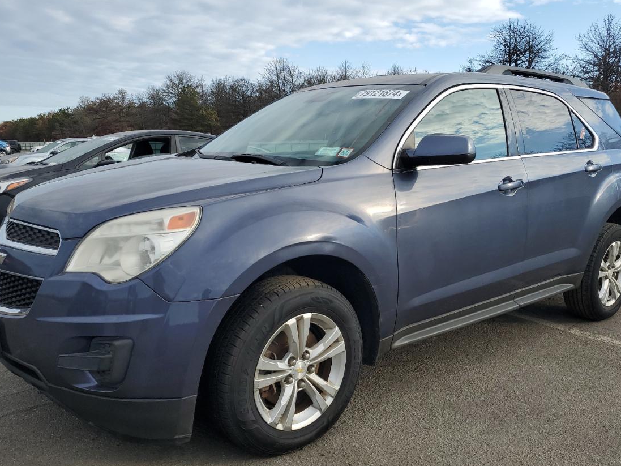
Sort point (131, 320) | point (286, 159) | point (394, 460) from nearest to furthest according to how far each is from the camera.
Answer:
point (131, 320), point (394, 460), point (286, 159)

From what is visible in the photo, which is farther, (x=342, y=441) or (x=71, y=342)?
(x=342, y=441)

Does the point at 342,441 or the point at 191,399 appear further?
the point at 342,441

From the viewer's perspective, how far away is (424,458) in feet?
8.34

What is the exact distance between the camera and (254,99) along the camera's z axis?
70.9m

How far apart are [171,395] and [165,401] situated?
3cm

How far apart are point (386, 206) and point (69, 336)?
4.91 feet

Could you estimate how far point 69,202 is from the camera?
2474 millimetres

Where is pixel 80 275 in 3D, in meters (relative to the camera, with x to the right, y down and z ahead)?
(-0.85, 0.16, 2.19)

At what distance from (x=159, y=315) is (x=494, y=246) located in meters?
1.98

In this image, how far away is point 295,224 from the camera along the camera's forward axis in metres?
2.47

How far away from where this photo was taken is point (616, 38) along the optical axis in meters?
44.6

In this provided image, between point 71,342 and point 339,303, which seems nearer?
point 71,342

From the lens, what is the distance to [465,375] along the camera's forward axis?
345cm

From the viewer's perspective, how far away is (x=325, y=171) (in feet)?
8.98

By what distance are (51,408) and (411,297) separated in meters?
1.92

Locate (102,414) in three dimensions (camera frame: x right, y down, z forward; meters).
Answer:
(-0.79, 0.69, 2.23)

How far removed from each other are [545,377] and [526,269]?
0.65m

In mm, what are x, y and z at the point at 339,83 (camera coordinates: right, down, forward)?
(198, -1002, 3954)

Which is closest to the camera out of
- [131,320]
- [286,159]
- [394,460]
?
[131,320]

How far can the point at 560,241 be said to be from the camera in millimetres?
3778

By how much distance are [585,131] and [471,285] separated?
1.74 metres

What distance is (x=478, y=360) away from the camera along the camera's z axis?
3677mm
